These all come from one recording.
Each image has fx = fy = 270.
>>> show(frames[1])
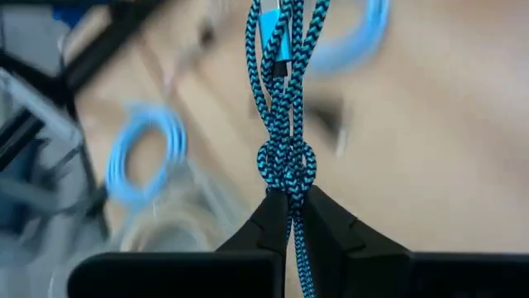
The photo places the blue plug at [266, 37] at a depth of 10 centimetres.
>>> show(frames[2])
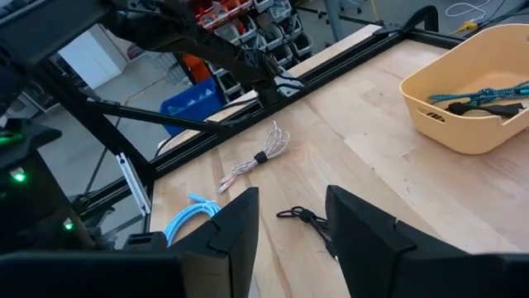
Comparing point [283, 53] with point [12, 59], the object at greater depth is point [283, 53].
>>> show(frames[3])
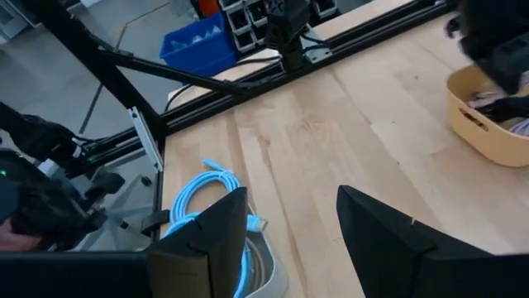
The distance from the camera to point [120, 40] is 400 centimetres.
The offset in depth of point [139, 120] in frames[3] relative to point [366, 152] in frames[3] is 15 centimetres.
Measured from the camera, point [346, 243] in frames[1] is 6 centimetres away.
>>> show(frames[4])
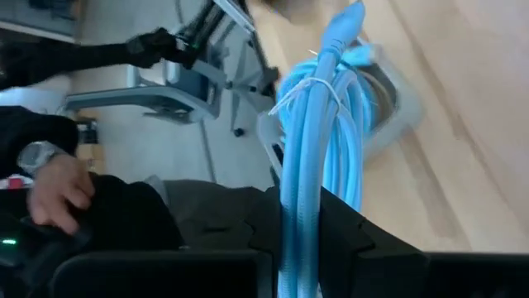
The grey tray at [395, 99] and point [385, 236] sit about 31 centimetres from each other.
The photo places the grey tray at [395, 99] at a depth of 33 centimetres.
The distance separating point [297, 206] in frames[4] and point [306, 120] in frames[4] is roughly 3 centimetres.
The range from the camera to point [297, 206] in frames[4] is 8 centimetres.
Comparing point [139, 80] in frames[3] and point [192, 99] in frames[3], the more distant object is point [139, 80] in frames[3].
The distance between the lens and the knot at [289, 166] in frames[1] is 10 centimetres.
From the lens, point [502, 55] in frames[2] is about 42 centimetres away.
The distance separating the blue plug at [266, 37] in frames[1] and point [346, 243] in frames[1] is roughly 8 centimetres.
